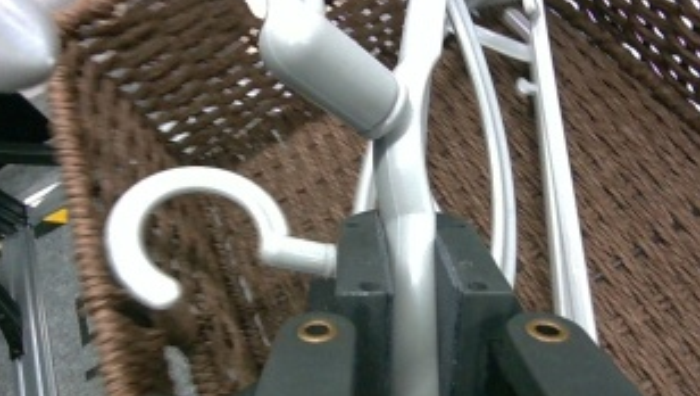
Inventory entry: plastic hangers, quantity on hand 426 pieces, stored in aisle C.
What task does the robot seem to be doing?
Handling plastic hangers in a basket

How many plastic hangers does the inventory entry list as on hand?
The entry lists 426 pieces on hand.

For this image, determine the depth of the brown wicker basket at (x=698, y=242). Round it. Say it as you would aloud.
twenty-two centimetres

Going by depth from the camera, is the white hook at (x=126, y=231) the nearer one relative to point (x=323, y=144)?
yep

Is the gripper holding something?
Yes, it is.

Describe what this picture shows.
A dark gripper holds a white or light grey plastic hanger over a brown woven basket with more pale plastic pieces in it.

